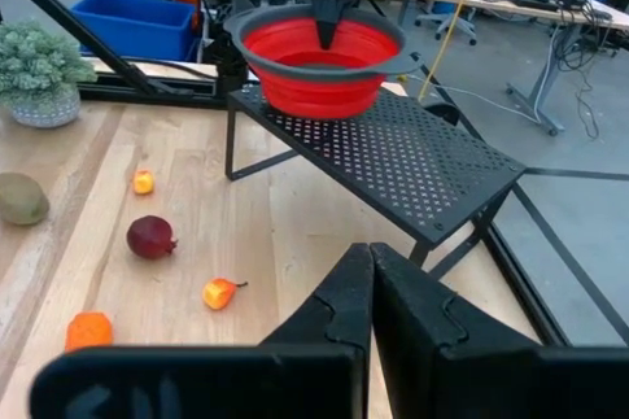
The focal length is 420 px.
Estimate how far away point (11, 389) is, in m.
0.351
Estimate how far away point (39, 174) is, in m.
0.554
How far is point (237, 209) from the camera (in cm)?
56.8
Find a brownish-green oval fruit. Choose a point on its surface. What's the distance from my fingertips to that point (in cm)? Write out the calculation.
Where the fingertips would meet: pixel (365, 260), depth ≈ 10.9 cm
Brownish-green oval fruit: pixel (17, 197), depth ≈ 46.4 cm
Ahead = object depth − fingertip depth = 46.4 − 10.9 = 35.5 cm
Right of the fingertips ≈ -35.5 cm
Down from the fingertips ≈ -0.8 cm
Distance = √(ahead² + right² + down²) = √(35.5² + (-35.5)² + (-0.8)²) = 50.2 cm
